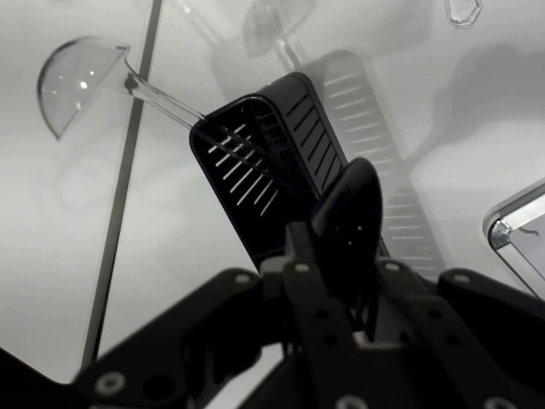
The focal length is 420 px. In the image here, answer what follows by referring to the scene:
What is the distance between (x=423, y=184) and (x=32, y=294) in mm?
527

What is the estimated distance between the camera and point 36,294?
1.843 feet

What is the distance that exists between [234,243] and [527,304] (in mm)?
327

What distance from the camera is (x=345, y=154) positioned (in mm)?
350

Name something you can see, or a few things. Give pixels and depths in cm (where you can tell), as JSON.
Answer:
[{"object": "see-through ladle", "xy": [74, 85]}, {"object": "small all-black spoon", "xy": [355, 202], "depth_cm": 15.4}]

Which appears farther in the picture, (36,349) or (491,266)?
(36,349)

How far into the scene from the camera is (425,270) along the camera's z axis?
36.9 centimetres

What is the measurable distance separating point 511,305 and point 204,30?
1.025 feet

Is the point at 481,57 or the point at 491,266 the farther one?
the point at 491,266

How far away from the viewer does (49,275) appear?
1.760ft

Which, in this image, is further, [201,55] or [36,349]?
[36,349]

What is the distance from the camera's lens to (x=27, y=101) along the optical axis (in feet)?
1.416

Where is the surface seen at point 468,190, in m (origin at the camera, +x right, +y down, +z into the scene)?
(0.150, -0.011, 0.332)

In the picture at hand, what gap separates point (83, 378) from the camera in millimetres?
82

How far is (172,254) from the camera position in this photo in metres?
0.457

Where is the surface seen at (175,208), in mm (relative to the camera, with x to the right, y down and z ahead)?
(-102, 4, 430)

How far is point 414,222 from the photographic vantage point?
13.99 inches

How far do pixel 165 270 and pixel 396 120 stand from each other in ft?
0.970
